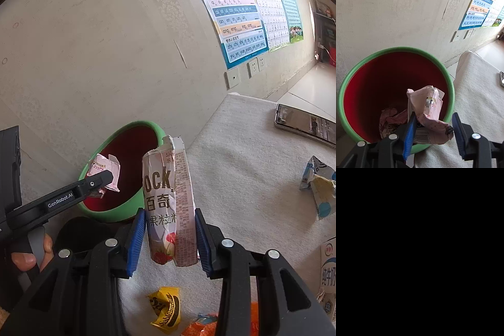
So which is further, the red bin at [393, 90] or the cloth-covered table at [480, 101]?
The red bin.
So which is further, the surface at [453, 155] or the surface at [468, 72]?
The surface at [468, 72].
So which is further, the surface at [372, 121] or the surface at [367, 16]?
The surface at [372, 121].
So which is further, the surface at [406, 82] or the surface at [418, 126]?
The surface at [406, 82].
I want to know how far the surface at [469, 65] is from the camera. Report lengths in inches.
12.9 inches.
Calculate the distance from the red bin at [393, 90] to the cloth-covered table at [480, 101]. Report lengths in inches.
11.1 inches.
